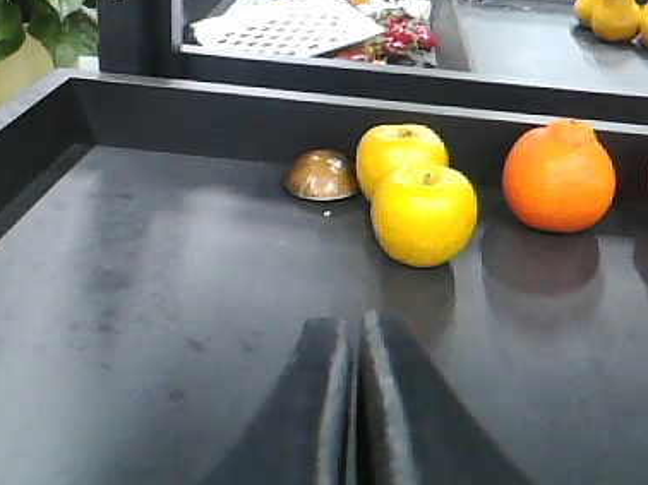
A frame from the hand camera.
Work out how far the spot at <492, 38> is from the camera's viewpoint. Approx. 1289 millimeters
Give the depth of the spot at <172, 204> relative to the camera. Approx. 749 millimeters
How far would I have to move to get from the spot at <155, 206> to the spot at <405, 115> in a straight line? Approx. 245 millimeters
how far away is the spot at <607, 191> from the camera in this shot Approx. 721 millimeters
